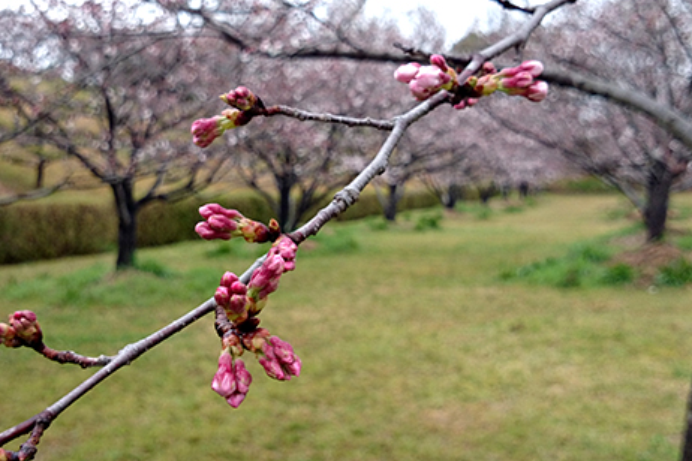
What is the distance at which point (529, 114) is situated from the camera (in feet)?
43.1

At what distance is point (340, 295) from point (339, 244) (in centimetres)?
537

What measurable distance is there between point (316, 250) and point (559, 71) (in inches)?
484

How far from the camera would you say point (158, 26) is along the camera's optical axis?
255 inches

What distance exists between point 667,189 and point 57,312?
10.6 metres

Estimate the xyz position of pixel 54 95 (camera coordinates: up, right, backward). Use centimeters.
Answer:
(137, -294, -671)

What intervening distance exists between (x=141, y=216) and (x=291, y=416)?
1246 centimetres

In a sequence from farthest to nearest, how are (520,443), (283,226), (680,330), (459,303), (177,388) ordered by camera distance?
(283,226), (459,303), (680,330), (177,388), (520,443)

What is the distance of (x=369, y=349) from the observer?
22.6 ft

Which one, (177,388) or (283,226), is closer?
(177,388)

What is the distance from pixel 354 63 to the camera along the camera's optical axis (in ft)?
44.8

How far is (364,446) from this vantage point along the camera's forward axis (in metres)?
4.61

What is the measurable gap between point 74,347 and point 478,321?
4.56 m

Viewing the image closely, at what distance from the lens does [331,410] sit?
5276mm

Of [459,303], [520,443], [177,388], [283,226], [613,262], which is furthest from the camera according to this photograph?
[283,226]

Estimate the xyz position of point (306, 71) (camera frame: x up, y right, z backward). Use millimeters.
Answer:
(3184, -791, -13079)

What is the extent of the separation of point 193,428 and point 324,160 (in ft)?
25.6

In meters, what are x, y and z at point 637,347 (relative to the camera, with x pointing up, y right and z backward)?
(-1.19, 2.96, -6.68)

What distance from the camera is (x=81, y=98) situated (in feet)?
35.4

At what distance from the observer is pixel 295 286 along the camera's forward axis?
10.6 metres

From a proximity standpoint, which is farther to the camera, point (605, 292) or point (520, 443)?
point (605, 292)

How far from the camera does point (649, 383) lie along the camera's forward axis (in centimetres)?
564
